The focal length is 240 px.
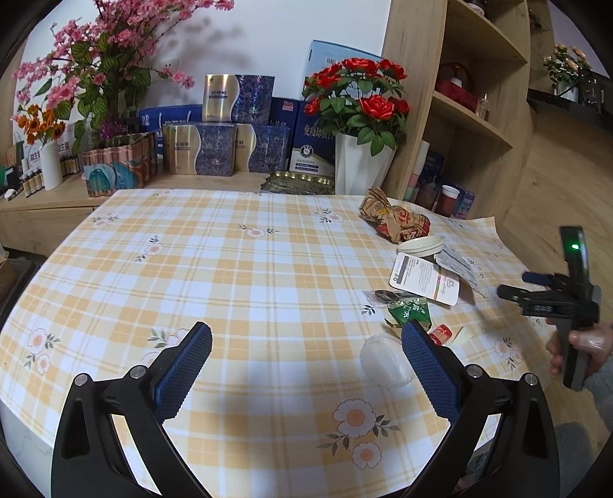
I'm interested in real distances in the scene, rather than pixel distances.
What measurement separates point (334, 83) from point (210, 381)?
582 millimetres

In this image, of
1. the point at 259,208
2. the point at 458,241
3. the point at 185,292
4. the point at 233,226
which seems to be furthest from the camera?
the point at 458,241

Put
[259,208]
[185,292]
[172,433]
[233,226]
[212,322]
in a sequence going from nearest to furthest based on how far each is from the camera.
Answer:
[172,433], [212,322], [185,292], [233,226], [259,208]

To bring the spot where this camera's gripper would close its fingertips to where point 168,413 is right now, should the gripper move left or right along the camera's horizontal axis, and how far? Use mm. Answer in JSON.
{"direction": "left", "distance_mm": 47}

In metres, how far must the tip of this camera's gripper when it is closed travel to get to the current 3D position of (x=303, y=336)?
0.12

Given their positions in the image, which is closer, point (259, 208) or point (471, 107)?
point (259, 208)

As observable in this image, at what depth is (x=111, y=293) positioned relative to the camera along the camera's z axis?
216 millimetres

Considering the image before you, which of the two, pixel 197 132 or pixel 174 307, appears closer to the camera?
pixel 174 307

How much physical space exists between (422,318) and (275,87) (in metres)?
0.84

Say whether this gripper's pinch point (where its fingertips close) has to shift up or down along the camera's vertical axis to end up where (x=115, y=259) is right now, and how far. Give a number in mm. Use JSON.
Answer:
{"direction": "up", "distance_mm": 28}

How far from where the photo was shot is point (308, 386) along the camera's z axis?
0.618ft

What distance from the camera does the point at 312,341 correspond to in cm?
23.1

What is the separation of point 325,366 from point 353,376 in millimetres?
30

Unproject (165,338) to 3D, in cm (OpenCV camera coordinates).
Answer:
(-13.9, 8.3, 19.6)

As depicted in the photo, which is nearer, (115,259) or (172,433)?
(172,433)

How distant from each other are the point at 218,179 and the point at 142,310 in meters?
0.52

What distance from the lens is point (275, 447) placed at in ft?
0.45

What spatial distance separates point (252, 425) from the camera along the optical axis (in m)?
0.15

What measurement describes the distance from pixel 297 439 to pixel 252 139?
2.423 ft

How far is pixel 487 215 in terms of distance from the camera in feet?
2.21

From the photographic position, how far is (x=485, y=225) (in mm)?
666

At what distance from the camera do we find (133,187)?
0.50 meters

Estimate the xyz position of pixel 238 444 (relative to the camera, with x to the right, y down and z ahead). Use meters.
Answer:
(-0.051, 0.146, 0.133)

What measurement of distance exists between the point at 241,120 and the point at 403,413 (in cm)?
76.7

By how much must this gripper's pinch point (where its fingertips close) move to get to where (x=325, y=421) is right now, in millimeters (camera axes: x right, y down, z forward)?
(18, 105, 31)

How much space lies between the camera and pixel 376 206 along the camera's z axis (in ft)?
1.46

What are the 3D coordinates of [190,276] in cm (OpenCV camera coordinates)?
(-14.4, 2.7, 27.2)
